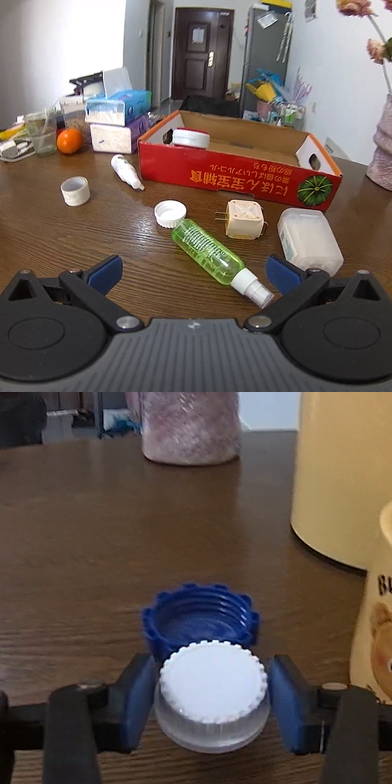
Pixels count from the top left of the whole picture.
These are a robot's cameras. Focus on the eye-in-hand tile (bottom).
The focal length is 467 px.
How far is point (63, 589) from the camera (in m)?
0.275
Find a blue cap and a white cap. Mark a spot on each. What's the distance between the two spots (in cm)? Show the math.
Blue cap: pixel (199, 620), depth ≈ 22.5 cm
White cap: pixel (211, 698), depth ≈ 13.0 cm
Difference across the image ≈ 1.1 cm
Depth difference = 22.5 - 13.0 = 9.5 cm
Distance = sqrt(difference across the image^2 + depth difference^2) = sqrt(1.1^2 + 9.5^2) = 9.6 cm
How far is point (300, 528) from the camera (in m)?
0.327
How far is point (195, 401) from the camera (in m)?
0.453
